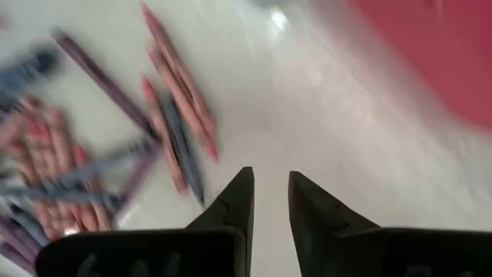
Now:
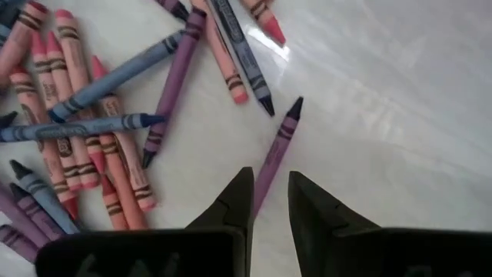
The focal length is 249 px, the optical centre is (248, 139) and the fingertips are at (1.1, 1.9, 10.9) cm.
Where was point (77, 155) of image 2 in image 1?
[60, 208]
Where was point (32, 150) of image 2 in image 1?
[25, 197]
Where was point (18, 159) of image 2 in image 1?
[14, 201]
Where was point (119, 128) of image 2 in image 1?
[93, 200]
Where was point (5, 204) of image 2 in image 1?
[3, 231]
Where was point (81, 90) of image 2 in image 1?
[65, 171]
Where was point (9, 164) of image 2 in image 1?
[7, 204]
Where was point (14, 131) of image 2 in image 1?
[12, 192]
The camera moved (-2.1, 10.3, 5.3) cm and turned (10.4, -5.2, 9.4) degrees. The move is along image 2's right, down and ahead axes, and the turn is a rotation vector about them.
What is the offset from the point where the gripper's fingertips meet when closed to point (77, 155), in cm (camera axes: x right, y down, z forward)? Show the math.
In image 1: (60, 208)
Lens distortion: small
Without the rotation = (60, 208) rotated by (-10.4, 5.2, -9.4) degrees = (98, 283)
Disparity in y = 283 - 155 = 128 px
Pixels from centre = 283 - 139 = 144 px
Depth = (focal length * move down - pixels from centre * move ahead) / disparity = (249 * 10.3 - 144 * 5.3) / 128 = (2564.7 - 763.2) / 128 = 1801.5 / 128 = 14.1 cm
Right of the camera = (x - centre x) * depth / focal length = (77 - 248) * 14.1 / 249 = -9.7 cm
Down from the camera = (y - centre y) * depth / focal length = (155 - 139) * 14.1 / 249 = 0.9 cm
From the fingertips = (right, down, depth) - fingertips = (-9.7, 0.9, 14.1) - (1.1, 1.9, 10.9) = (-10.8, -1.0, 3.2) cm
Between the fingers? no
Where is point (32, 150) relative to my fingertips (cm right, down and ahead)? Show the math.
In image 1: (25, 197)
Lens distortion: small
Without the rotation = (25, 197) rotated by (-10.4, 5.2, -9.4) degrees = (64, 276)
Disparity in y = 276 - 150 = 126 px
Pixels from centre = 276 - 139 = 137 px
Depth = (focal length * move down - pixels from centre * move ahead) / disparity = (249 * 10.3 - 137 * 5.3) / 126 = (2564.7 - 726.1) / 126 = 1838.6 / 126 = 14.6 cm
Right of the camera = (x - centre x) * depth / focal length = (32 - 248) * 14.6 / 249 = -12.7 cm
Down from the camera = (y - centre y) * depth / focal length = (150 - 139) * 14.6 / 249 = 0.6 cm
From the fingertips = (right, down, depth) - fingertips = (-12.7, 0.6, 14.6) - (1.1, 1.9, 10.9) = (-13.8, -1.3, 3.7) cm
Between the fingers? no
